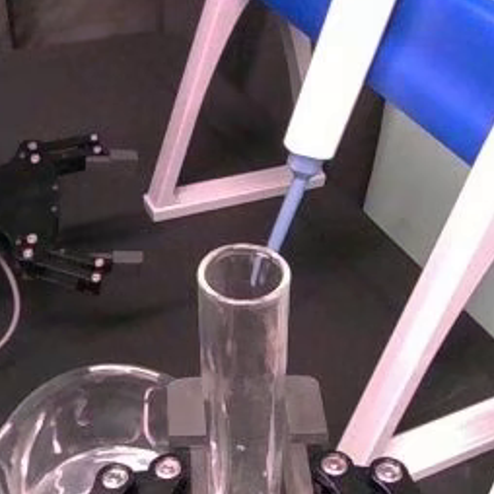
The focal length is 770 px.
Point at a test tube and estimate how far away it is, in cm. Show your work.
Location: (246, 281)
Edges: (205, 401), (282, 401)
Size in the image = 282 − 205 = 77 px
True size ≈ 1.4 cm
Depth = focal length × true size ÷ size in the image = 770 × 1.4 ÷ 77 = 14.0 cm
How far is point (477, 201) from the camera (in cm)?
34.1
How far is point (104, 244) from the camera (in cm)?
60.8
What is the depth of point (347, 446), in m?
0.423
